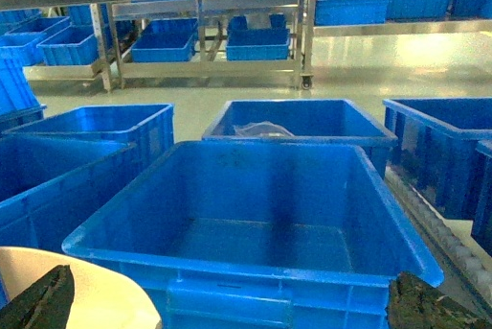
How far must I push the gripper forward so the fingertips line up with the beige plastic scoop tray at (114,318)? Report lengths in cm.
approximately 11.8 centimeters
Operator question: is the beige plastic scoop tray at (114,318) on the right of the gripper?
no
